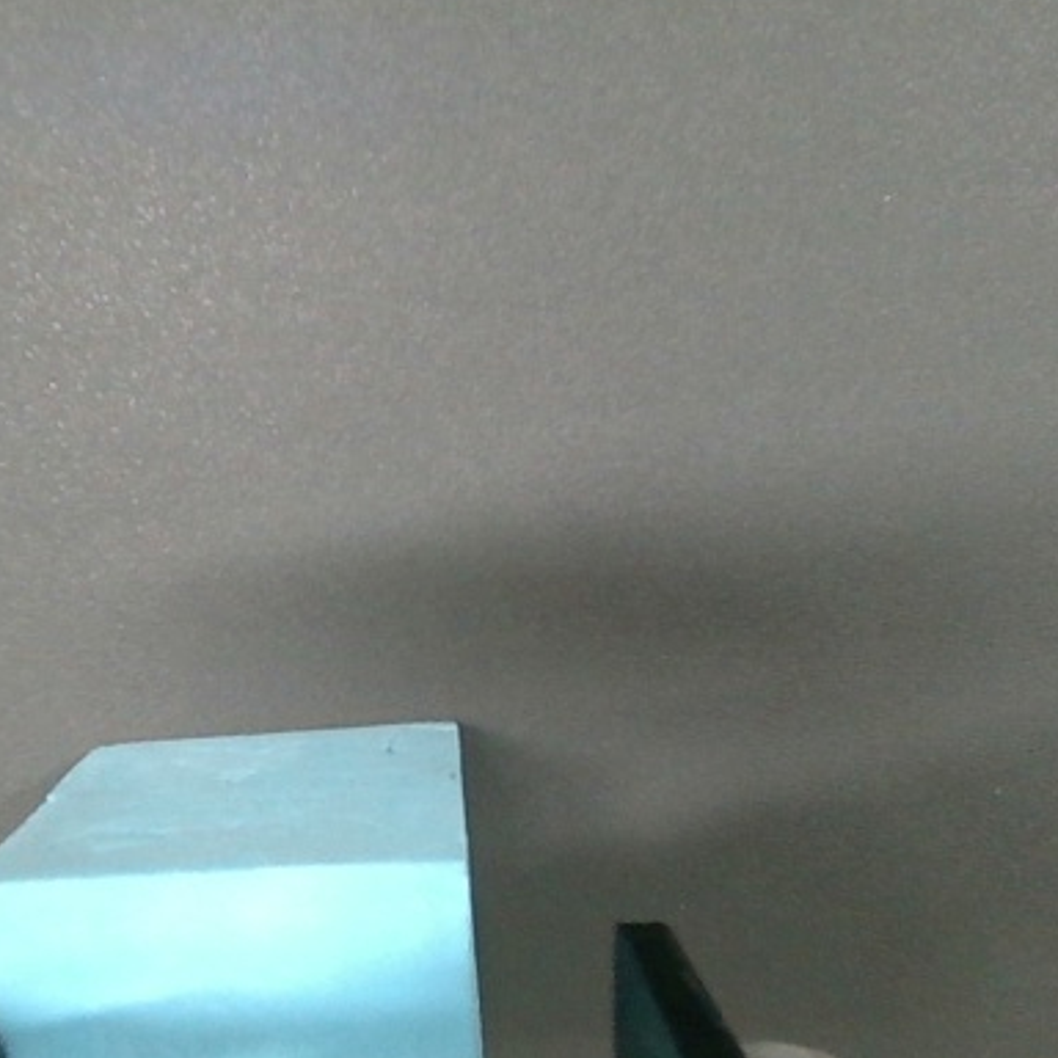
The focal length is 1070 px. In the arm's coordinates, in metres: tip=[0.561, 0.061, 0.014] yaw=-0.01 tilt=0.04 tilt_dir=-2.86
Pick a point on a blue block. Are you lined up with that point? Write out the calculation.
Blue block: pixel (249, 982)
Where the gripper would land: (310, 996)
Gap right in the picture ≈ -0.002 m
Gap up in the picture ≈ 0.022 m
Picture right, in the arm's axes = (cos(yaw), sin(yaw)) = (cos(-0.01), sin(-0.01)) = (1.000, -0.010)
Picture up, in the arm's axes = (-sin(yaw), cos(yaw)) = (0.010, 1.000)
Move = gap right × picture right + gap up × picture up = -0.002 × (1.000, -0.010) + 0.022 × (0.010, 1.000) = (-0.002, 0.022) m
New position = tip + move = (0.561, 0.061) + (-0.002, 0.022) = (0.559, 0.083) m
Distance to move = √((-0.002)² + 0.022²) = 0.022 m
Lined up (within 0.02 m)? 0.022 ≥ 0.02, so no
